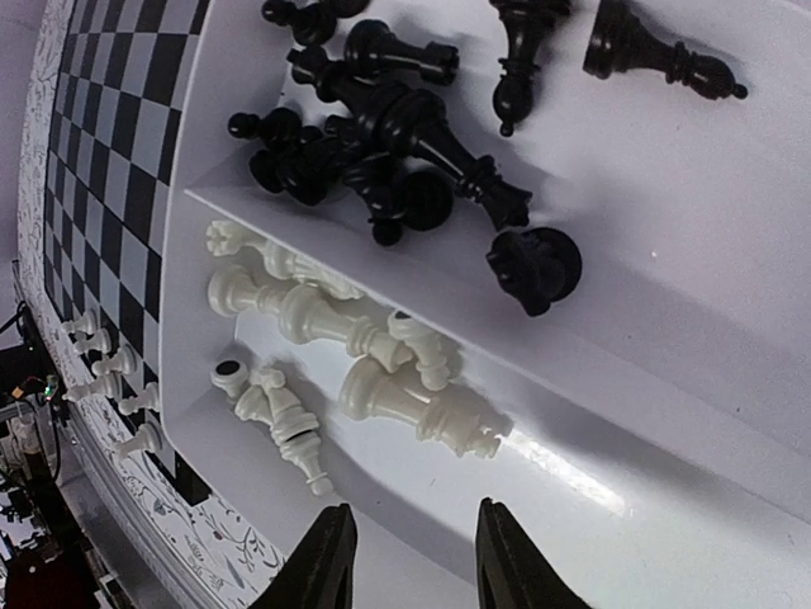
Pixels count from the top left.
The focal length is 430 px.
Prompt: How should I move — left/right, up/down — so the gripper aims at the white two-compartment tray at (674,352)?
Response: Needs 61 mm to the right and 39 mm up to point at the white two-compartment tray.

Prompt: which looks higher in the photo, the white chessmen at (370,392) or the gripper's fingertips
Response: In the photo, the white chessmen at (370,392) appears higher than the gripper's fingertips.

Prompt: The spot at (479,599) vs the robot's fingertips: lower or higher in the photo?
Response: The spot at (479,599) is lower in the photo.

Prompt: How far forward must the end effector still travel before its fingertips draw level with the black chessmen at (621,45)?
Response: Roughly 22 mm.

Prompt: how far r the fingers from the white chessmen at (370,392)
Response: About 39 mm straight-line.

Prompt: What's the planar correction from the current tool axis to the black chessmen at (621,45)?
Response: Slide 42 mm to the right and 104 mm up.

